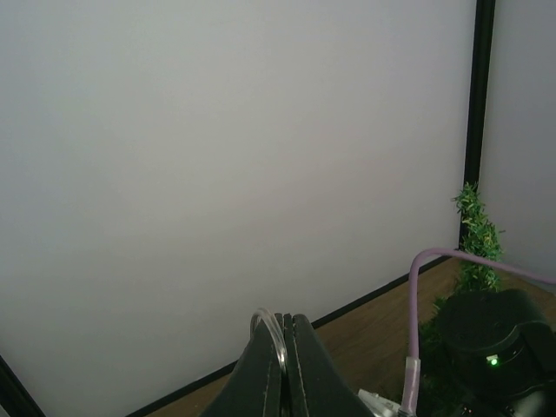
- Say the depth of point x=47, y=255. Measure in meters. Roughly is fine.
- The camera is 0.58 meters from point x=47, y=255.
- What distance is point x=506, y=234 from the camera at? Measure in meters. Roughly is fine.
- Roughly 0.98 meters.
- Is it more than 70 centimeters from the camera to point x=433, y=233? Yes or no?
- Yes
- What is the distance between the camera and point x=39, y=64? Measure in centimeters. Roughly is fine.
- About 49 centimeters from the camera.
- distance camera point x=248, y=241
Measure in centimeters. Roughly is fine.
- Its depth is about 75 centimeters.
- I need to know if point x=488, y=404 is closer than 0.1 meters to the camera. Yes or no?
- No
